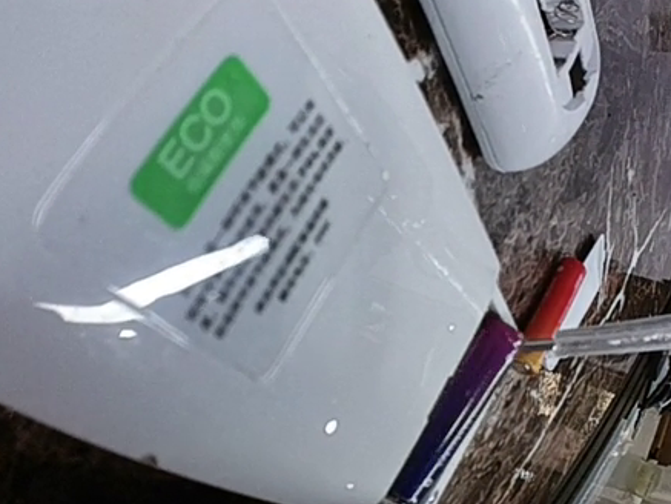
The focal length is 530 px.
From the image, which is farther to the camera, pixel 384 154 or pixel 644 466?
pixel 644 466

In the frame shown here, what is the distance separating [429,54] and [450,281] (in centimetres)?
4.4

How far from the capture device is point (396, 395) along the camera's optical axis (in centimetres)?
7.7

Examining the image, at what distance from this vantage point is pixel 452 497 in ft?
0.482

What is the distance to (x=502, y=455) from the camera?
172 millimetres

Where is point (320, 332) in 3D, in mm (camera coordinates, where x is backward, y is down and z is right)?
(-61, 9, -2)

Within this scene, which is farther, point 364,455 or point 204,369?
point 364,455

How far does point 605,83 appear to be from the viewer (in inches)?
6.87

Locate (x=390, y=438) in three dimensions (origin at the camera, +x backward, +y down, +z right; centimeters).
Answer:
(-7.9, 2.9, 0.8)

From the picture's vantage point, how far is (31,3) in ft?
0.102

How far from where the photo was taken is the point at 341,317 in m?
0.063

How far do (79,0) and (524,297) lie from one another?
14.4 centimetres

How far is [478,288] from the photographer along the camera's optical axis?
0.089 m

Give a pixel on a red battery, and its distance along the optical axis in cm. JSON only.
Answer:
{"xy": [555, 305], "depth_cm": 15.3}

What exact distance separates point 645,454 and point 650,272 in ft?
1.776

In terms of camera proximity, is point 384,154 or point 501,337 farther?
point 501,337

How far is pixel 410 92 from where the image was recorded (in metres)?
0.064
